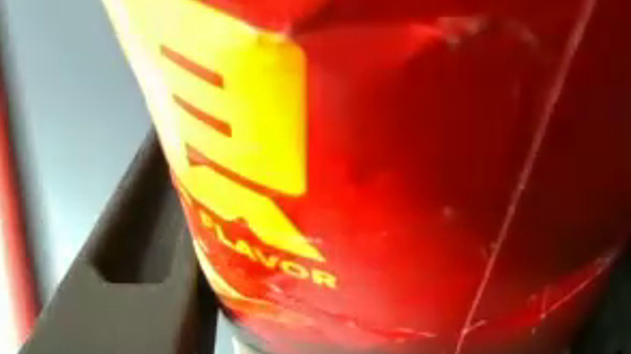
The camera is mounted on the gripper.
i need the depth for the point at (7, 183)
About 24.8 cm.
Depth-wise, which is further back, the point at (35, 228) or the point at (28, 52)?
The point at (28, 52) is further away.
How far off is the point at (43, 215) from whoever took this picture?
I'd estimate 24.4 cm.
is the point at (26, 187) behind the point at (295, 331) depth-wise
yep
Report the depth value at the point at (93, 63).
It's 27.4 cm away.
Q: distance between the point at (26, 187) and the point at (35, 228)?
I'd say 1.6 cm.
